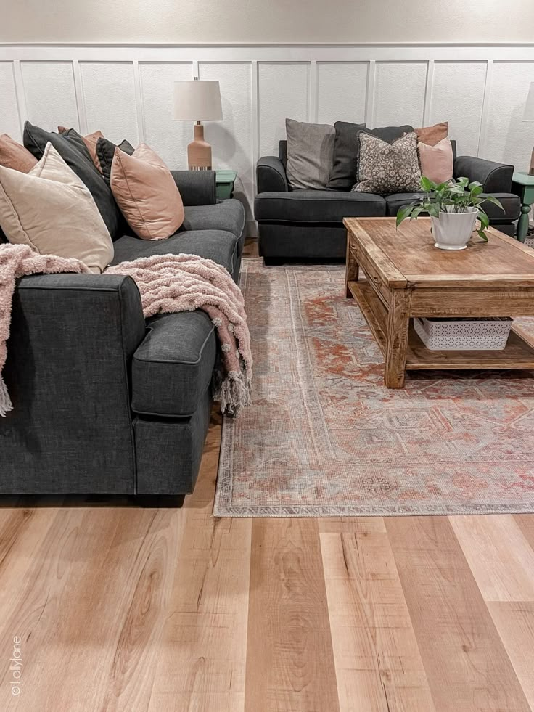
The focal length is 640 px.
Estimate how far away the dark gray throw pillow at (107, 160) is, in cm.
332.6
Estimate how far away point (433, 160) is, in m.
4.707
